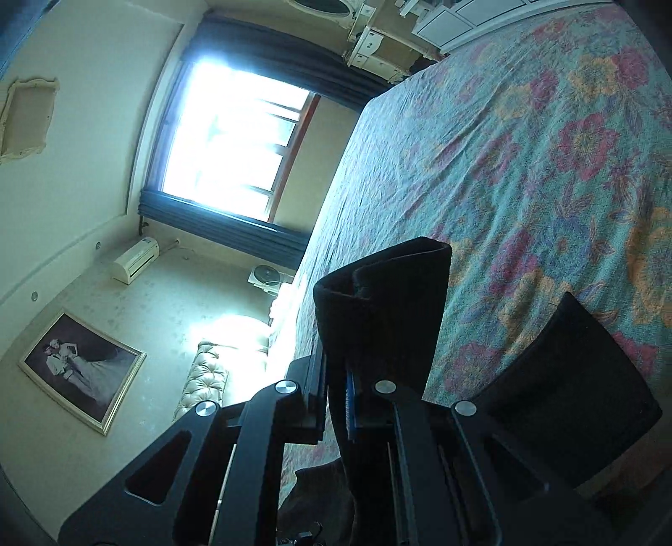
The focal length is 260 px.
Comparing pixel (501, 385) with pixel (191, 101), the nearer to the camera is pixel (501, 385).
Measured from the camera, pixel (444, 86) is forty-five centimetres away.
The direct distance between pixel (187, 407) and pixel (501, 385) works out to one hundred eighty-seven centimetres.
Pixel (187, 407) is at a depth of one hundred thirty-seven centimetres.
